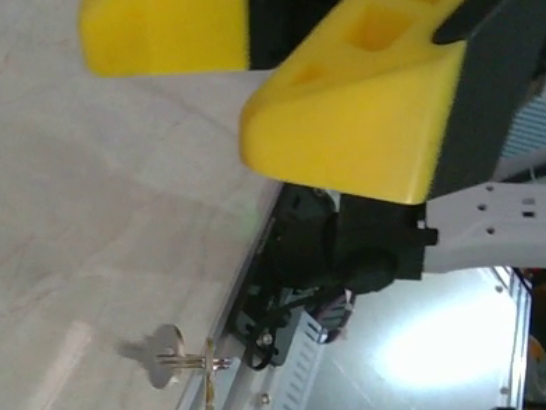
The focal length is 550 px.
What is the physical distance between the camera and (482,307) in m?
0.83

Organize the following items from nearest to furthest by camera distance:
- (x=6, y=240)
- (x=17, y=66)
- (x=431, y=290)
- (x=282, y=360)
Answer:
1. (x=6, y=240)
2. (x=17, y=66)
3. (x=282, y=360)
4. (x=431, y=290)

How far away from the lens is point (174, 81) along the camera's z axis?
1.561ft

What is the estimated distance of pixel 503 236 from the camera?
389 mm

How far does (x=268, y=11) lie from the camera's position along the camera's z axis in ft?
0.57

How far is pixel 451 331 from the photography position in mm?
749

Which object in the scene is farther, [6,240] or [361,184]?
[6,240]

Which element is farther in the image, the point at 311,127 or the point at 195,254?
the point at 195,254

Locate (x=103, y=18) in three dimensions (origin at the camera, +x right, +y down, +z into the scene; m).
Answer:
(-0.041, -0.045, 0.133)

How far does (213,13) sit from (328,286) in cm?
34.3

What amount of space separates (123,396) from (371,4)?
1.085 ft

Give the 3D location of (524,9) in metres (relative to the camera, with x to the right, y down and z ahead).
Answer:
(0.043, -0.033, 0.103)

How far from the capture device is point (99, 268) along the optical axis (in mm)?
374

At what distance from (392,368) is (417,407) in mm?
66

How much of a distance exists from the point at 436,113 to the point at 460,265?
334 millimetres

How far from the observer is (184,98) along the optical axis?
479mm

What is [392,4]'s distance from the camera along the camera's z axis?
0.338 ft
